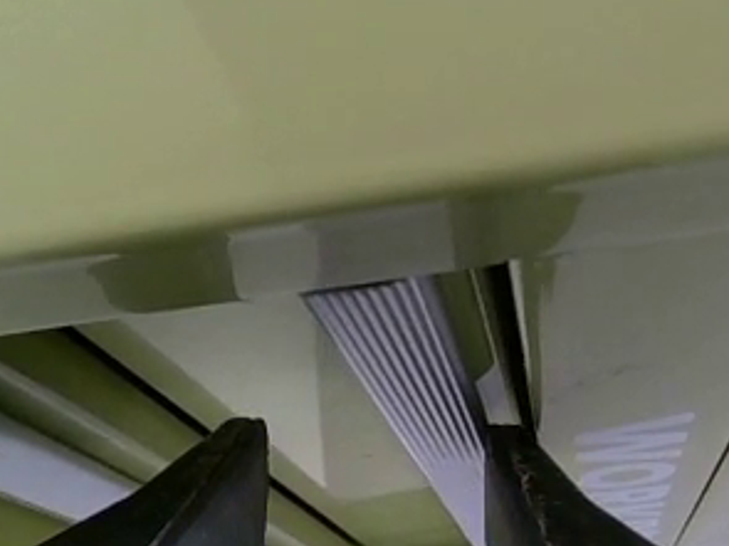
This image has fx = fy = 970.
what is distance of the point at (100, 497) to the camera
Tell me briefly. The z-distance from the camera to the point at (100, 497) is 0.161m.
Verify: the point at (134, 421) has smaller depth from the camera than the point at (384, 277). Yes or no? no
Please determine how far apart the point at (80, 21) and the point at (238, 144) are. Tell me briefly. distance from the point at (80, 21) to the point at (238, 144) is roughly 0.020m
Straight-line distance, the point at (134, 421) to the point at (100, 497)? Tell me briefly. Measured point to point, the point at (134, 421) and the point at (100, 497) are 0.016m apart.
